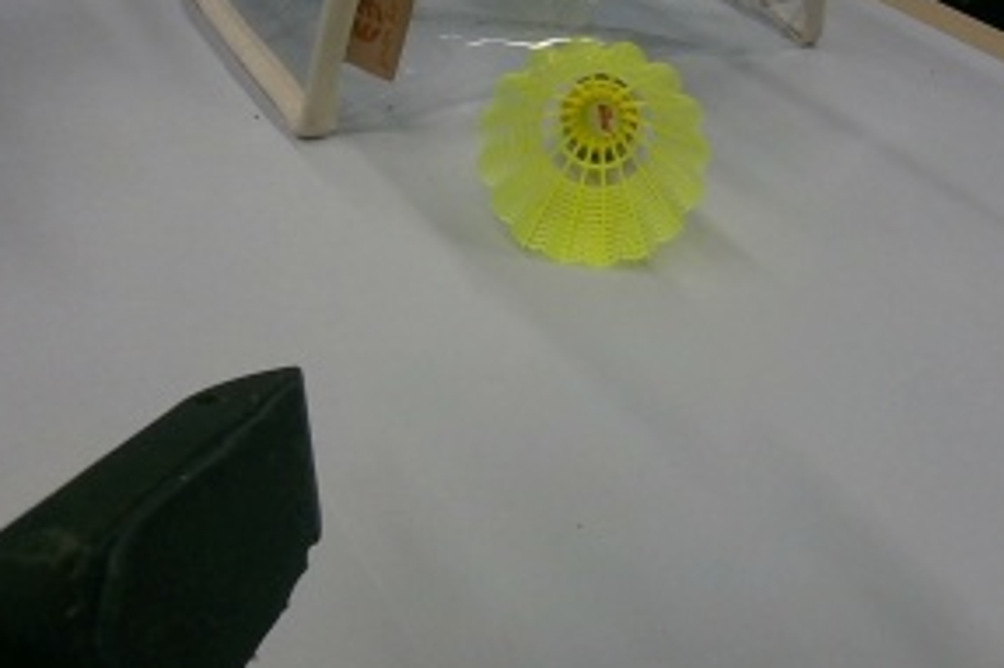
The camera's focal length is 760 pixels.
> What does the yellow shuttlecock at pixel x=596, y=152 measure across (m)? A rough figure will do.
Approximately 0.06 m.
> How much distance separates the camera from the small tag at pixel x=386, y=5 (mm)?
Approximately 243 mm.
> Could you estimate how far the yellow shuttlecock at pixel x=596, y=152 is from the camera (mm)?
Approximately 222 mm.
